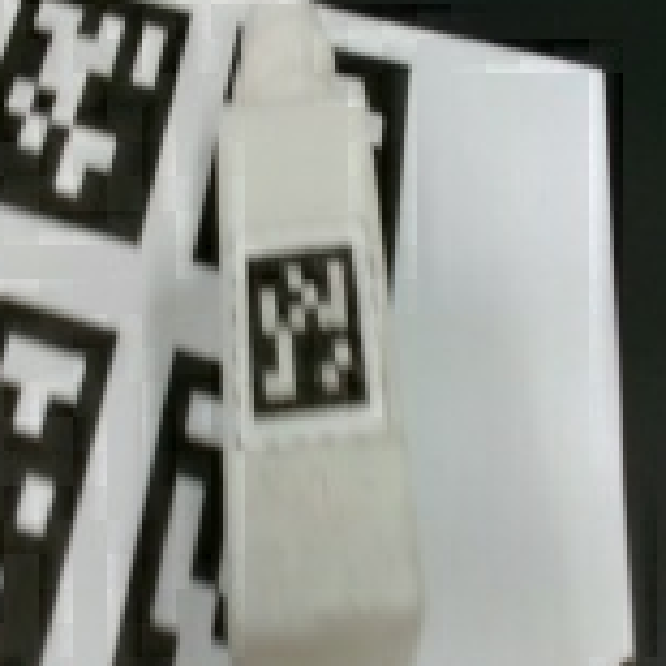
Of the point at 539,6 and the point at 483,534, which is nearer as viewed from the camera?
the point at 483,534

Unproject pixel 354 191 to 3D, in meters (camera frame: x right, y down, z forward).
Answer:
(0.004, -0.015, 0.129)

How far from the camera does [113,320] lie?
15.3cm

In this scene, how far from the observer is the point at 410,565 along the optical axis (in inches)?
4.11

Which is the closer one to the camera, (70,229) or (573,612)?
(573,612)

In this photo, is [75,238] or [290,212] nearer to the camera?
[290,212]

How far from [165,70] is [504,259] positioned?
92 mm

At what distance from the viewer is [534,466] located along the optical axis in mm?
146

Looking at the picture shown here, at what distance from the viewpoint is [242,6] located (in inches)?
7.50

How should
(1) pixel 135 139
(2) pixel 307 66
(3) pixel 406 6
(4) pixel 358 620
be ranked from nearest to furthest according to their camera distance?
1. (4) pixel 358 620
2. (2) pixel 307 66
3. (1) pixel 135 139
4. (3) pixel 406 6

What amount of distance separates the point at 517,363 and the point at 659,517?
0.108 feet

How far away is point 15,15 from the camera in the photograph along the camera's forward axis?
0.18 metres

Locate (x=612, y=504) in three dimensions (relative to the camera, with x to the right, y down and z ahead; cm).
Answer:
(5.7, 2.0, 14.4)

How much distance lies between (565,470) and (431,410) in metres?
0.03

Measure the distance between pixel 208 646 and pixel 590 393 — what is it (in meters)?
0.09

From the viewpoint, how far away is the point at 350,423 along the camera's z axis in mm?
112

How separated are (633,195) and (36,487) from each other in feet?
0.47

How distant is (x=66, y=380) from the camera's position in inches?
5.79

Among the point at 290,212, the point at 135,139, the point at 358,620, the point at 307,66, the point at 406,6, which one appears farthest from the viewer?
the point at 406,6

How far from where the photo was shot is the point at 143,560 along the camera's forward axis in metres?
0.13

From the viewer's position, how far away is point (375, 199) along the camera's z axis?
13.1cm

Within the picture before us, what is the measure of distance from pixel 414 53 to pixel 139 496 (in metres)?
0.10

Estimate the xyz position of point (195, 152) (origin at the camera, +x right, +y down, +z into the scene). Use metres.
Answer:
(-0.035, -0.026, 0.172)
